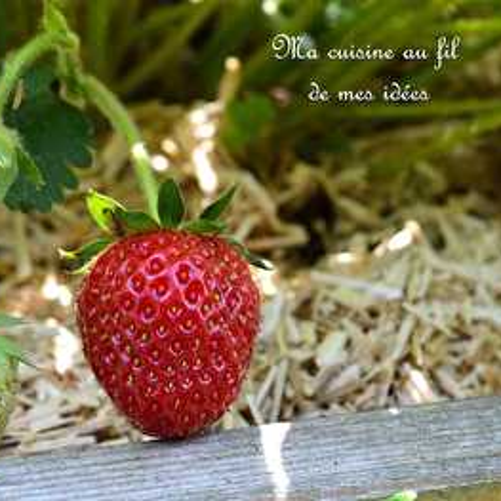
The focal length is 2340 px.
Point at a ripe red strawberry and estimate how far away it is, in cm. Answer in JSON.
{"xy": [168, 317], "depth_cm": 38.6}
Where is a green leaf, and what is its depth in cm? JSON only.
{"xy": [39, 140], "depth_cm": 45.4}
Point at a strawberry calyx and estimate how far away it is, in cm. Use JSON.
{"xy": [149, 223], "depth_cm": 39.6}
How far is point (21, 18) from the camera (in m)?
0.526
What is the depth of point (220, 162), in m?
0.523
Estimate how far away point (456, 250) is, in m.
0.507
